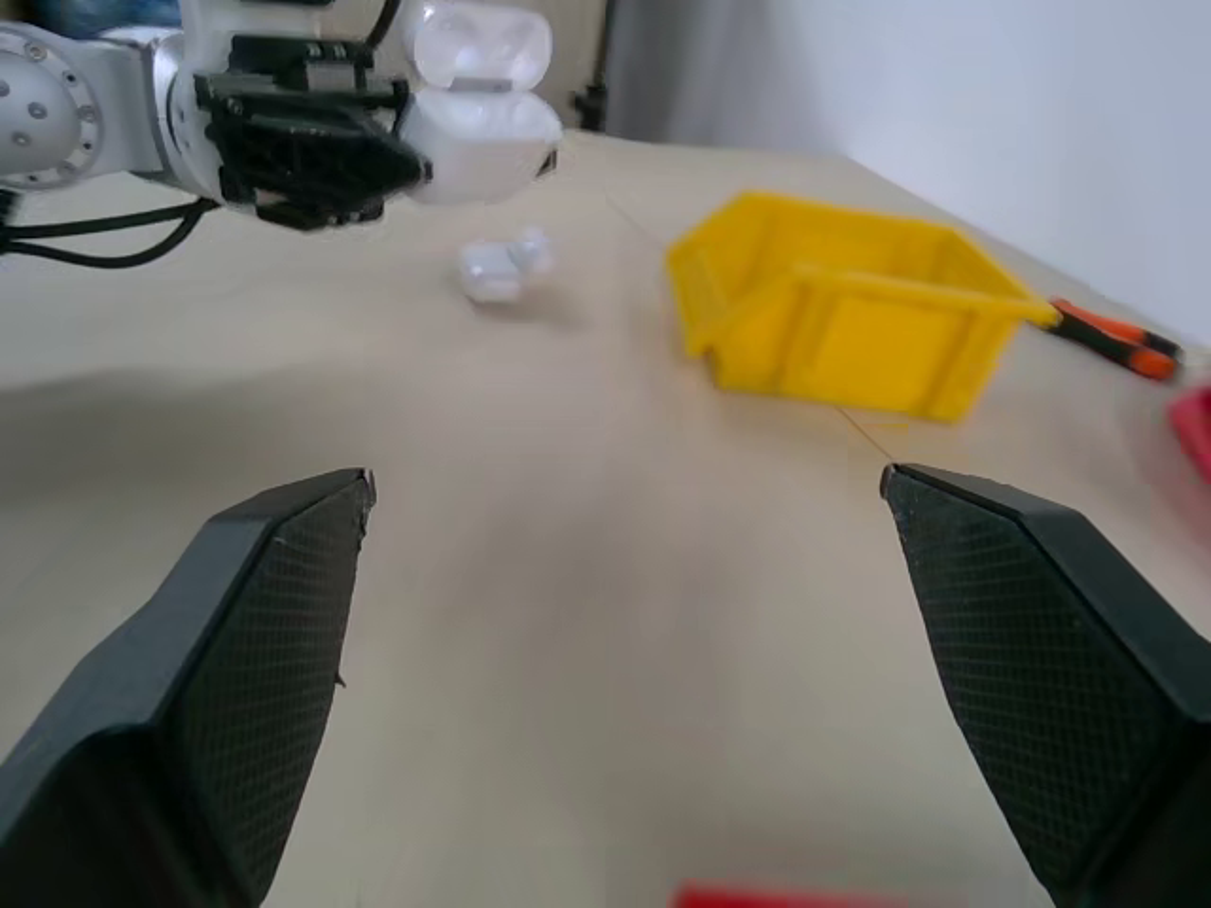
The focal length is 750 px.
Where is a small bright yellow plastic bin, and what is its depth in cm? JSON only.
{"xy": [850, 313], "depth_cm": 38.9}
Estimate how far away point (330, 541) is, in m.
0.086
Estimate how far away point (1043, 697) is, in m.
0.068
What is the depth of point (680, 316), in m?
0.492
